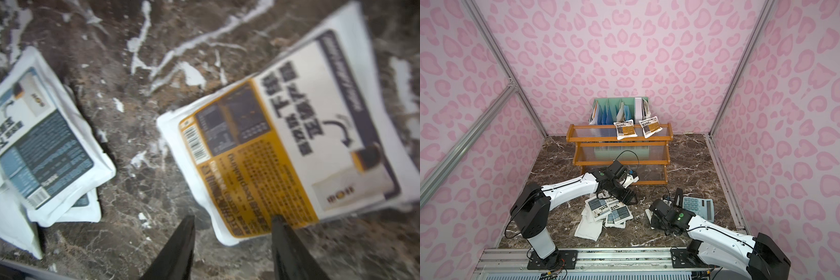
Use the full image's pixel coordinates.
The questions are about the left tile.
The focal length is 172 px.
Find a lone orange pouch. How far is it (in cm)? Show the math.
Position in the image: (280, 146)
Opposite edges: (185, 177), (383, 102)
Size in pixels = √((383 − 185)² + (177 − 102)²) = 212 px
True size ≈ 12.7 cm
Distance = focal length × true size ÷ size in pixels = 172 × 12.7 ÷ 212 = 10.3 cm
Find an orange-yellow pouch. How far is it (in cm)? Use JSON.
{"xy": [294, 132], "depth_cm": 9.8}
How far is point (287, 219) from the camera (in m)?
0.107
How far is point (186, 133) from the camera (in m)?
0.121
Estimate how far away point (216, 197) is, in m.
0.120
